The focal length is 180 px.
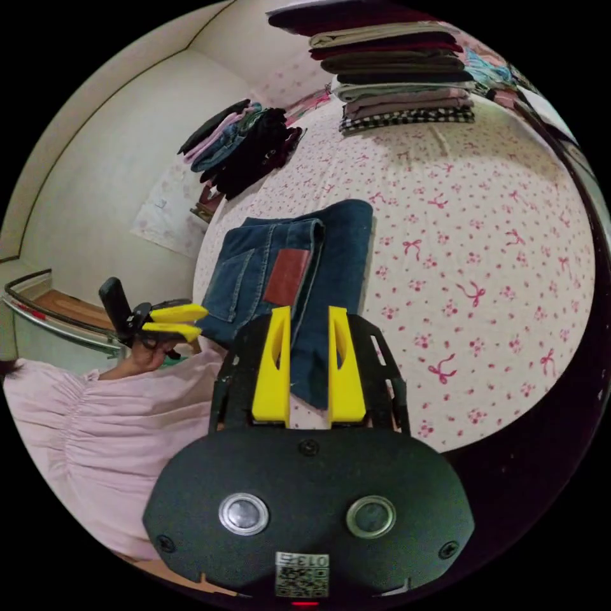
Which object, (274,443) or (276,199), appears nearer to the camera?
(274,443)

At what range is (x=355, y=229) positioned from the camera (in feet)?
0.759

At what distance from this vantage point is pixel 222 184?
617 mm

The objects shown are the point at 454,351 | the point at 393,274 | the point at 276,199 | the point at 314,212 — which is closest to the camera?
the point at 454,351

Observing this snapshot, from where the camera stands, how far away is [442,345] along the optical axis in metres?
0.160

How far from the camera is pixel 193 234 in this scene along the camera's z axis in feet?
5.427

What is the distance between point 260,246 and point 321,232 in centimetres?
15.4

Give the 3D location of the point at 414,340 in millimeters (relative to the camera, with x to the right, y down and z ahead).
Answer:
(128, 34, 182)

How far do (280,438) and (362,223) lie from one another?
0.263m

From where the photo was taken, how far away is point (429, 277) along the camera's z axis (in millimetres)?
186

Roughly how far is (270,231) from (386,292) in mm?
260

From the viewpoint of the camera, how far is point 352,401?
6.4 cm

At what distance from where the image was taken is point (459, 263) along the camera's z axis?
6.46 inches

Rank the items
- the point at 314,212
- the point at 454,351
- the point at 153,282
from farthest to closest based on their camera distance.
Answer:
1. the point at 153,282
2. the point at 314,212
3. the point at 454,351

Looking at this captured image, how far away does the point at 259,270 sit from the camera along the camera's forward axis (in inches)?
13.80

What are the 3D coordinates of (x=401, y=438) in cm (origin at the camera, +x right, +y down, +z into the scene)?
(3.2, 4.2, 4.4)

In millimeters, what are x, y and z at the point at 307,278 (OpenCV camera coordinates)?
(6, -51, 275)

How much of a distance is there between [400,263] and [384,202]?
12.3 cm

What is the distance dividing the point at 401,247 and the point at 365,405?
0.226 metres

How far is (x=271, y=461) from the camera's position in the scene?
0.040 metres

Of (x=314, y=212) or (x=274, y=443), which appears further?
(x=314, y=212)

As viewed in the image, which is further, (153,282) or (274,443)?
(153,282)

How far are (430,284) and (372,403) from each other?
18.9 centimetres
